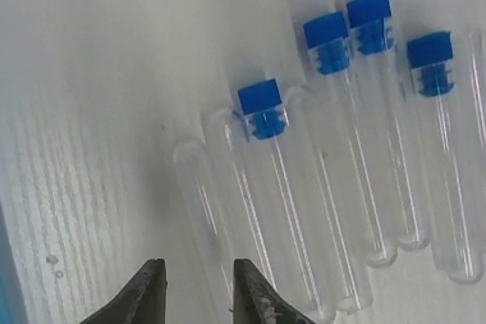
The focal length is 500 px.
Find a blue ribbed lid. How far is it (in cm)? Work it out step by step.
Pixel: (322, 28)
Edge pixels: (305, 36), (346, 21)
Size in pixels = √((346 - 305)² + (36 - 21)²) = 44 px
True size ≈ 1.3 cm
Depth = focal length × true size / size in pixels = 500 × 1.3 / 44 = 14.8 cm
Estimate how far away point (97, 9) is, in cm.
15.5
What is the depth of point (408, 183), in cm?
16.9
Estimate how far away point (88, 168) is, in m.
0.162
